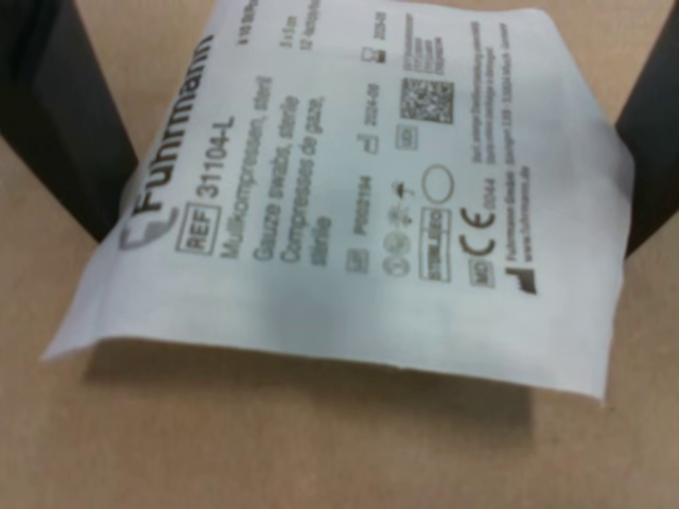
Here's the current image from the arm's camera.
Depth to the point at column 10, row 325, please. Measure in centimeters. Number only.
10.4
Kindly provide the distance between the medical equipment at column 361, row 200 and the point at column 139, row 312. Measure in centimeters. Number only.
3.4
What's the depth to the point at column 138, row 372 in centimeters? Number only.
10.2
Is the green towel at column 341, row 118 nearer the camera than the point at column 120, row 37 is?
No green towel in this image
